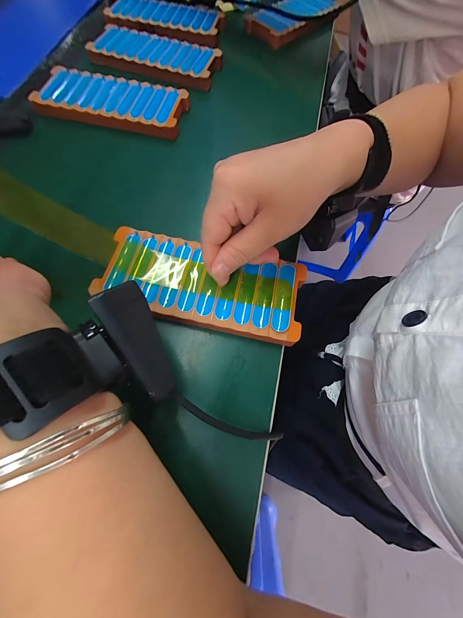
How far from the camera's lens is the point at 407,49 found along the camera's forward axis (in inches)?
13.45

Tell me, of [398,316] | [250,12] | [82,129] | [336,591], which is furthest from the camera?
[336,591]

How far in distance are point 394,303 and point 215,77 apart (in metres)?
0.390

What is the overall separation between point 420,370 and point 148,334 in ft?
0.558

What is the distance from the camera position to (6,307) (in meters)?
0.105

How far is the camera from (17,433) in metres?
0.089

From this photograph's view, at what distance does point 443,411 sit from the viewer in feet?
0.442

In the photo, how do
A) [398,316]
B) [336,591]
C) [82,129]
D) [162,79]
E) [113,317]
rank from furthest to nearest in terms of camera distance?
[336,591], [162,79], [82,129], [398,316], [113,317]

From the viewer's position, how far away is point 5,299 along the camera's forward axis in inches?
4.18

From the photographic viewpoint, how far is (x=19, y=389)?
0.092m

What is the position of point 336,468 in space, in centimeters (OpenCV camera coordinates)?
(12.6, 19.2, 29.6)

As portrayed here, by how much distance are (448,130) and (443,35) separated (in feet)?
0.750

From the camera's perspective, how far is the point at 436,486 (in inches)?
5.06

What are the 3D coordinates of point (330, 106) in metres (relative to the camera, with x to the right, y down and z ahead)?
(0.216, -0.440, 0.532)

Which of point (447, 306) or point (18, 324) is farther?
point (447, 306)

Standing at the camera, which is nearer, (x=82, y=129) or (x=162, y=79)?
(x=82, y=129)

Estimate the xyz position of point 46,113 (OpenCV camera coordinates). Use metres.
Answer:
(-0.220, -0.232, 0.291)

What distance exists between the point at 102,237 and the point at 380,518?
42.8 centimetres

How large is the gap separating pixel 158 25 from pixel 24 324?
494 millimetres

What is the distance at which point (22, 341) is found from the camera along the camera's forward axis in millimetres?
98

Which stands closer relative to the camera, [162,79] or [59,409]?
[59,409]

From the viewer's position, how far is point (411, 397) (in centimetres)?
15.3

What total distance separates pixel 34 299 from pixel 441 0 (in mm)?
501
